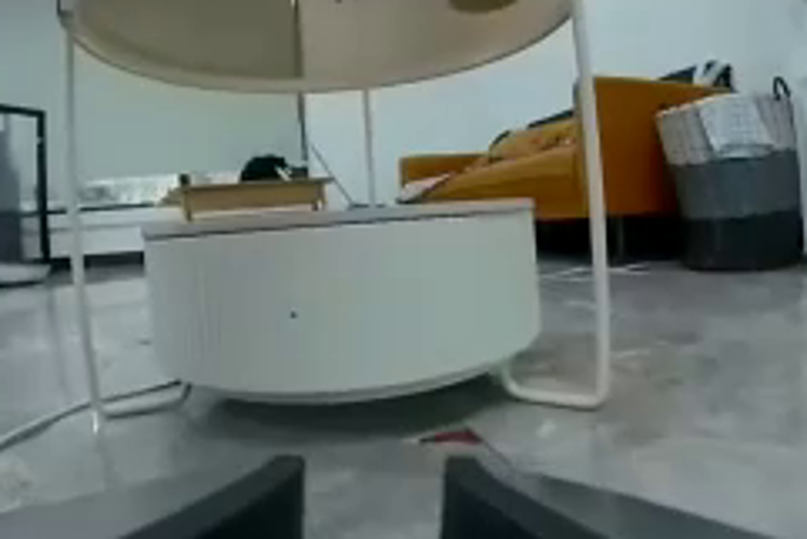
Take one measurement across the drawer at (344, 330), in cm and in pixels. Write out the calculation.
Physical span ≈ 15.4 cm
Edge pixels: (340, 209), (347, 400)
Apparent span = √((347 - 340)² + (400 - 209)²) = 191 px
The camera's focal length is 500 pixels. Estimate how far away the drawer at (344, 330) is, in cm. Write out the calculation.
Depth = focal length · physical span / apparent span = 500 · 15.4 / 191 = 40.3 cm
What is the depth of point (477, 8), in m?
0.609
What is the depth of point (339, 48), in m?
0.704
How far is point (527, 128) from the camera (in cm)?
252.5
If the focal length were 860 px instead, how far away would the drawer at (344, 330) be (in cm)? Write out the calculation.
Depth = focal length · physical span / apparent span = 860 · 15.4 / 191 = 69.3 cm
